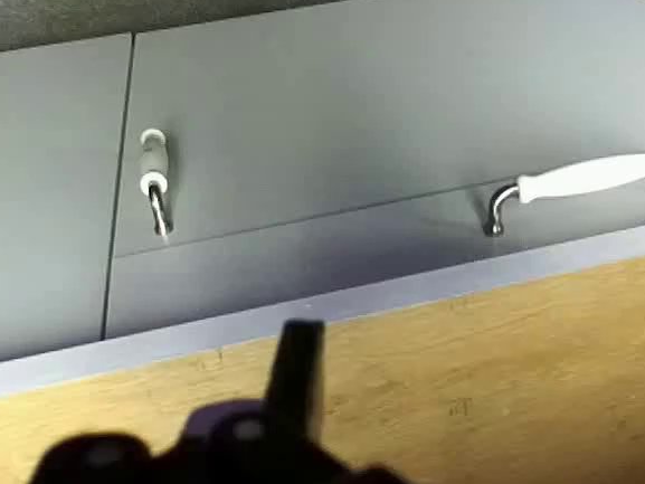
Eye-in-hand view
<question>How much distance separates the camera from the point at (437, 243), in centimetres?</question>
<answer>Looks like 48.7 centimetres.</answer>
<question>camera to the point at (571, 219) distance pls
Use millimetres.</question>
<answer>481 millimetres.</answer>
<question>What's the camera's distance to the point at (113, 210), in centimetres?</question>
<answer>That's 56.8 centimetres.</answer>
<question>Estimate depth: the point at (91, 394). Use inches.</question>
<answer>14.8 inches, roughly.</answer>
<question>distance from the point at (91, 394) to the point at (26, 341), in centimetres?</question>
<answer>I get 8.4 centimetres.</answer>
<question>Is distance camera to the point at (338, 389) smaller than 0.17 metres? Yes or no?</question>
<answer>No.</answer>
